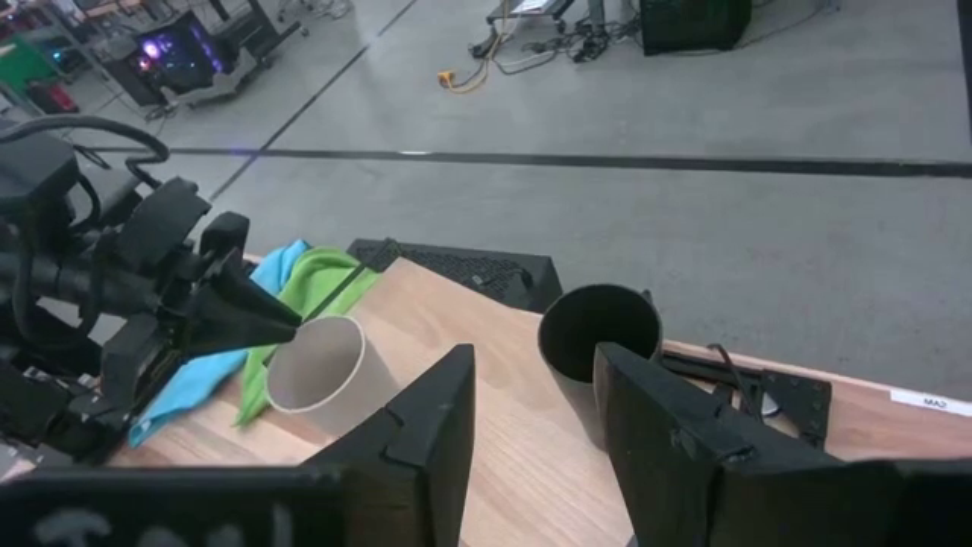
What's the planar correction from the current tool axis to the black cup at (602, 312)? The gripper should go 7 cm to the right and 9 cm down.
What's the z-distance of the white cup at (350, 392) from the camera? It's about 36 cm away.
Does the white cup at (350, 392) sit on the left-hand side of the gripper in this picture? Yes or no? yes
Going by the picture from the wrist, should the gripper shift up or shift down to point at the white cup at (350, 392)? Move down in the image.
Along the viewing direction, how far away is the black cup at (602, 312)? 34 cm or so.
